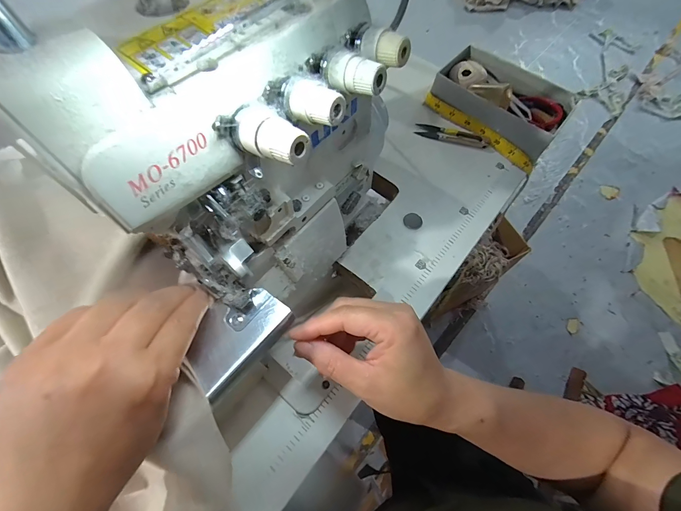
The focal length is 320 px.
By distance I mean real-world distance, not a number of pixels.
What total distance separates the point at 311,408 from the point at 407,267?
17.8 cm

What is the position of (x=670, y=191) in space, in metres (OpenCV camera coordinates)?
(1.485, -0.286, 1.437)

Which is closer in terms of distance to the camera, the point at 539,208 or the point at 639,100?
the point at 539,208

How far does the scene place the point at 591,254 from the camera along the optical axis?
1.240 m

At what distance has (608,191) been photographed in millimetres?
1445

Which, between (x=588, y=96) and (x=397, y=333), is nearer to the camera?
(x=397, y=333)

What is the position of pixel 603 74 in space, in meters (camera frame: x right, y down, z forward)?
(1.530, -1.051, 1.861)

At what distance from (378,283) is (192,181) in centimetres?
22.9

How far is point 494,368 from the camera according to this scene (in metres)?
1.042

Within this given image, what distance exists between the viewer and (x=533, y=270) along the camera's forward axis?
1.197m

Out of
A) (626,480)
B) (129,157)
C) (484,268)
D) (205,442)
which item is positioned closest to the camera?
(129,157)

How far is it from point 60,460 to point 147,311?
7.4 centimetres

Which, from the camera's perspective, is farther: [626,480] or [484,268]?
[484,268]

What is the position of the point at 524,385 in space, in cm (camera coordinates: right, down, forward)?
(58.5, 41.3, 101.7)

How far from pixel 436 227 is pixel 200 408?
30.4 cm

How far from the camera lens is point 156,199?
0.161 m

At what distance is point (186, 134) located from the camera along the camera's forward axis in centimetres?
15.9

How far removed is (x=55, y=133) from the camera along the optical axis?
12.7cm

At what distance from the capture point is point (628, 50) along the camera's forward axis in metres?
1.999

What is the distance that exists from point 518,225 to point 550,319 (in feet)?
1.314

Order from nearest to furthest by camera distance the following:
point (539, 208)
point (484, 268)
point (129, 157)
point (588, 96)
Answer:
point (129, 157)
point (484, 268)
point (539, 208)
point (588, 96)

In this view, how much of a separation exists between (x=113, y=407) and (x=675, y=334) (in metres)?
1.635

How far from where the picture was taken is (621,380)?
1.011 m
